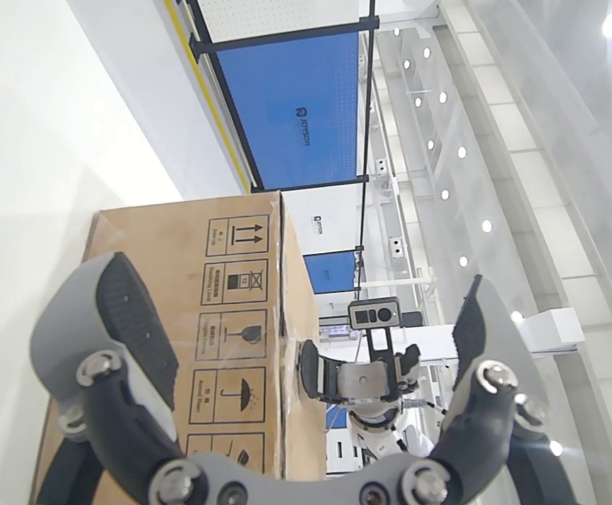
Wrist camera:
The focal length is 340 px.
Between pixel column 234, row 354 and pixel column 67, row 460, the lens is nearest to pixel column 67, row 460.
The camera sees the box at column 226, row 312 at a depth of 22.5 centimetres.
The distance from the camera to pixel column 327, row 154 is 288.1 centimetres.
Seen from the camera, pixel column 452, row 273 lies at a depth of 711.1 centimetres.
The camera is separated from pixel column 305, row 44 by 209.6 centimetres.
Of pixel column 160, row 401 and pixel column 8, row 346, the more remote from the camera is pixel column 8, row 346.
